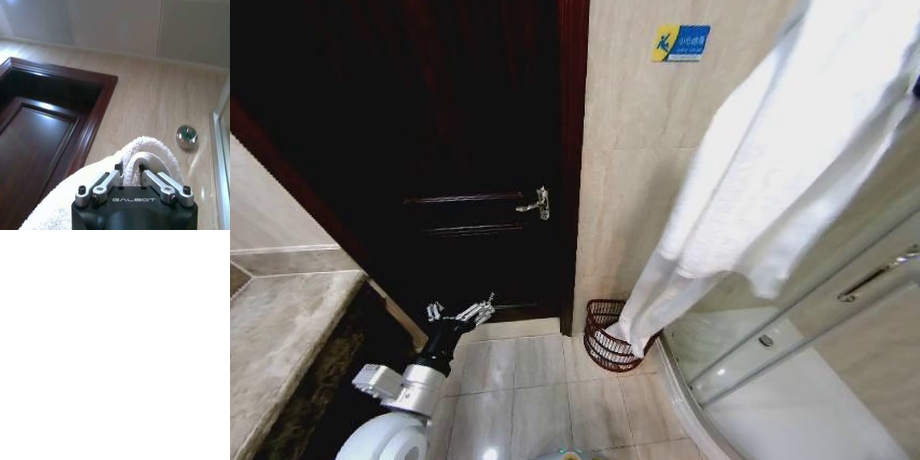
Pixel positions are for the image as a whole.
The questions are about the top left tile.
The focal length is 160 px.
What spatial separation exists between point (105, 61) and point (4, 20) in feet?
3.016

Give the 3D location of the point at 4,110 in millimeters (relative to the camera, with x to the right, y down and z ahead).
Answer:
(-718, -24, 1026)

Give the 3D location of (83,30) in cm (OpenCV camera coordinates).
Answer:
(-22.0, -44.9, 110.5)

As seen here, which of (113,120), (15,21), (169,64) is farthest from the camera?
(15,21)

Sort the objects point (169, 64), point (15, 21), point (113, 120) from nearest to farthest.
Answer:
point (113, 120)
point (169, 64)
point (15, 21)

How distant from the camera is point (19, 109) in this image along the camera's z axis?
3.358 ft

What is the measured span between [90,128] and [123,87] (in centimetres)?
29.0

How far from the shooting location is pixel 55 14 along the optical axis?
3.649 feet

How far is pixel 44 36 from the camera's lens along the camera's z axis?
124.5 centimetres

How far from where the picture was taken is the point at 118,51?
1.104 metres

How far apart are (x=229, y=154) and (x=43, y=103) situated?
1.030 metres

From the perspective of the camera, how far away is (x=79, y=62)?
109.8 cm

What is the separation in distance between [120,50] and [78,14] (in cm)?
33.2

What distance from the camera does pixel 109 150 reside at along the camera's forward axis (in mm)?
678

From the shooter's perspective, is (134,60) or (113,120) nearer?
(113,120)

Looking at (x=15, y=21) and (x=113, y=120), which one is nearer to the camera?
(x=113, y=120)

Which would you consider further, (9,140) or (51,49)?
(51,49)

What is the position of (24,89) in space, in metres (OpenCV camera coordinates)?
(-0.631, -0.134, 1.100)

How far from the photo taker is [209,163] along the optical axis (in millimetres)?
607

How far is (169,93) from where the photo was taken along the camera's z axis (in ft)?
2.804

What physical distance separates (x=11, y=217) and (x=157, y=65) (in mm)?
972

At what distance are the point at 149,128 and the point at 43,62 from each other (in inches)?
31.29

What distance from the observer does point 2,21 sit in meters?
1.305
